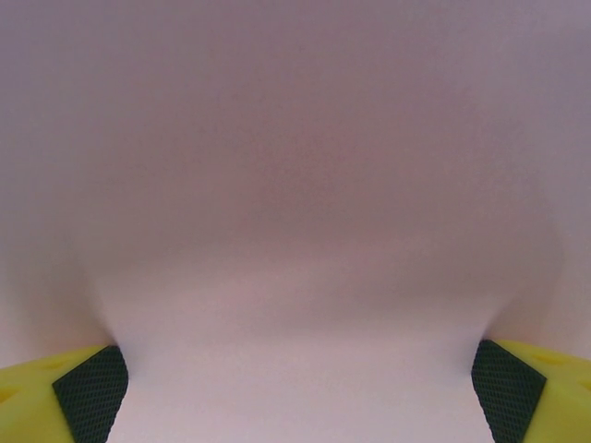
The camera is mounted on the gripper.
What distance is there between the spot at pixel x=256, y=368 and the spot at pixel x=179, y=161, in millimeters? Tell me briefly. Straight line: 56 mm.
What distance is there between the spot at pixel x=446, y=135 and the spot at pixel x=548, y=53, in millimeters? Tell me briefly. Straight line: 20 mm.
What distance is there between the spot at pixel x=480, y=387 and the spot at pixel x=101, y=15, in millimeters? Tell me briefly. Straight line: 112 mm.
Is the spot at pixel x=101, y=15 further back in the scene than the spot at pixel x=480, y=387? no
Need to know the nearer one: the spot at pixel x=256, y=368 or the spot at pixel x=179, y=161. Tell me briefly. That's the spot at pixel x=179, y=161.
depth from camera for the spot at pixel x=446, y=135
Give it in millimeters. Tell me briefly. The camera is 67 mm from the spot at pixel x=446, y=135.
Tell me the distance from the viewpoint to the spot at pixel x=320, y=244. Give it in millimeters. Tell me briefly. Roughly 77 mm.
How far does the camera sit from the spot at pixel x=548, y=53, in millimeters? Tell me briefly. Looks like 61 mm.
